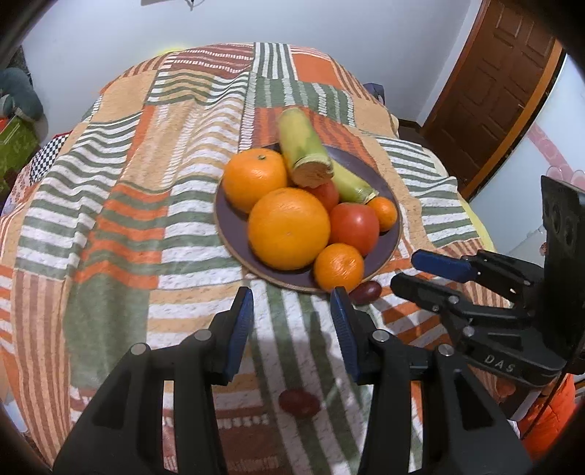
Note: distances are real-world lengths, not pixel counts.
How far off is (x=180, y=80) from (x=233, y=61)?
157 millimetres

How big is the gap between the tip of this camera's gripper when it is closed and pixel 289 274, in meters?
0.051

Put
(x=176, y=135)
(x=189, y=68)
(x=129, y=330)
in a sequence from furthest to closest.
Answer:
(x=189, y=68) > (x=176, y=135) > (x=129, y=330)

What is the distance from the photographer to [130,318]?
0.136m

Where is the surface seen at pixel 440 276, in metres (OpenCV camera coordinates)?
(0.119, 0.033, 0.154)

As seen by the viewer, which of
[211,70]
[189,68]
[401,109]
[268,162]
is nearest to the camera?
[268,162]

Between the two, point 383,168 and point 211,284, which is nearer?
point 211,284

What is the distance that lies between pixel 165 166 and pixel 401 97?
2003 mm

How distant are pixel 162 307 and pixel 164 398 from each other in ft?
0.244

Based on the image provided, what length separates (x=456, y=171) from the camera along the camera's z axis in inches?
60.99

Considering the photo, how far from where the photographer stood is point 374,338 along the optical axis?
0.072m

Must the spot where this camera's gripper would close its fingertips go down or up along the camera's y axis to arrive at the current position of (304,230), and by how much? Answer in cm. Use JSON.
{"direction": "up", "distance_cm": 3.9}

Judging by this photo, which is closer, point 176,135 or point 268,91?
point 176,135

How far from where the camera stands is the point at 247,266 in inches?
6.94

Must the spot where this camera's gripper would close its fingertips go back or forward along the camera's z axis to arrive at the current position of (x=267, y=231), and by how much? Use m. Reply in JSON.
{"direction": "forward", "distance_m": 0.026}

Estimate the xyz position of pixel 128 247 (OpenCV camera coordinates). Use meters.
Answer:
(-0.156, 0.011, 0.170)

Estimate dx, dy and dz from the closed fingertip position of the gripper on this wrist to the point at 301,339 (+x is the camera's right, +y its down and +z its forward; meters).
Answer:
(0.006, 0.042, 0.023)

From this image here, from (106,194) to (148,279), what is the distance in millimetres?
138

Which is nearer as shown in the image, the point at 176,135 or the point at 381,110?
the point at 176,135

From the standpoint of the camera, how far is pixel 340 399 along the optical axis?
0.420 feet

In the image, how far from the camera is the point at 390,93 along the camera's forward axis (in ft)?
4.752

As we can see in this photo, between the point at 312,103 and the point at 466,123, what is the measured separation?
184.8 centimetres

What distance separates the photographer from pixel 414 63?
3.866 ft

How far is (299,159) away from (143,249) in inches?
6.39

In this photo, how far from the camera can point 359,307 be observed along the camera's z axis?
0.572 ft

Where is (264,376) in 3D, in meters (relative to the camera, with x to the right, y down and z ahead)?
(-0.021, 0.098, 0.134)

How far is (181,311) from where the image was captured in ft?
0.509
